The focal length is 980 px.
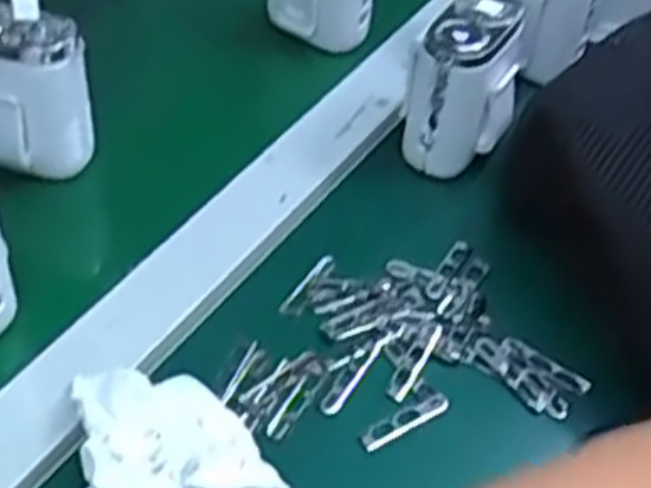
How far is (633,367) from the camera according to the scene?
0.43 m

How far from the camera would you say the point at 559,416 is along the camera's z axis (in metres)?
0.44

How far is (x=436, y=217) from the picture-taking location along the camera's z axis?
54.6 centimetres

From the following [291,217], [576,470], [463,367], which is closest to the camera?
[576,470]

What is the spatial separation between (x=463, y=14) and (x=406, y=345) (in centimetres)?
17.7

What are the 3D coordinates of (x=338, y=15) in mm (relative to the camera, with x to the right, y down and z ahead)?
(8, -141, 605)

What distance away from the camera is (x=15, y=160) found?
50.6 centimetres

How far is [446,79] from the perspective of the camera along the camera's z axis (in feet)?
1.64

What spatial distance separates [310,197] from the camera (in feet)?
1.69

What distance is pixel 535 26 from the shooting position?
1.889 ft

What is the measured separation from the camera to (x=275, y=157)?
1.771 feet

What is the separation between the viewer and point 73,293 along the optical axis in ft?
1.85

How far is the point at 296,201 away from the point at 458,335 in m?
0.11

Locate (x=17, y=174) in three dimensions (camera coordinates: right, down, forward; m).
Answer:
(-0.167, -0.038, 0.528)

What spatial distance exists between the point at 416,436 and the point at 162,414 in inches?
4.33

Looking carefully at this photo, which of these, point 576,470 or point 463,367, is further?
point 463,367

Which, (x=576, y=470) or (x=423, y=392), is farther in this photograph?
(x=423, y=392)

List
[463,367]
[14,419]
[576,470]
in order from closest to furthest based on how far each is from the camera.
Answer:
[576,470], [14,419], [463,367]

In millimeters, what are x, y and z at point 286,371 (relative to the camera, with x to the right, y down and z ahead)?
(-18, 58, 445)

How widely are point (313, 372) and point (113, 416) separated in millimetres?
93

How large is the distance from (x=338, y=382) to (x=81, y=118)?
0.630 ft

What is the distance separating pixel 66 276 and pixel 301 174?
0.496 feet

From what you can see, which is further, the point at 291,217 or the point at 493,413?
the point at 291,217
